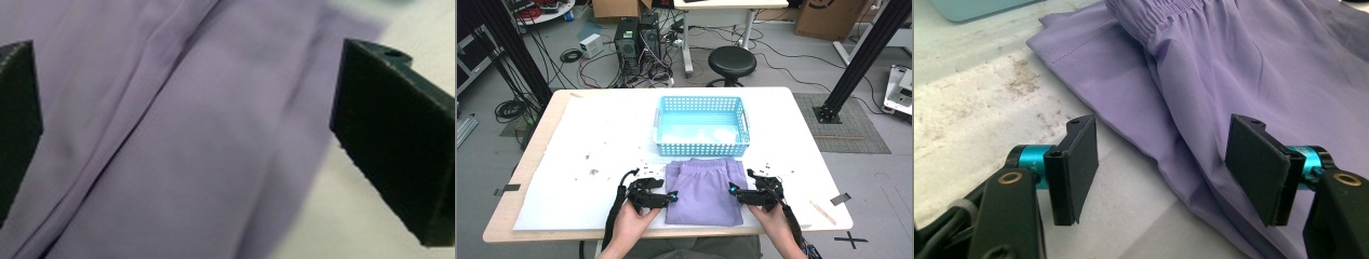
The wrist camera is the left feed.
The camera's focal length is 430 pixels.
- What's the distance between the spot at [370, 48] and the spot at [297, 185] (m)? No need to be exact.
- 0.05 meters
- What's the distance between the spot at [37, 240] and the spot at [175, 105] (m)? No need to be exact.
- 0.06 meters
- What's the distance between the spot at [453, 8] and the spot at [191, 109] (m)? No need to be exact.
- 0.11 meters
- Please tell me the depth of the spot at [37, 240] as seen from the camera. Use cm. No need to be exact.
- 11 centimeters
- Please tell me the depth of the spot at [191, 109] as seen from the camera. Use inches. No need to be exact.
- 5 inches
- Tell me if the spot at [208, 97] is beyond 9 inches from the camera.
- no
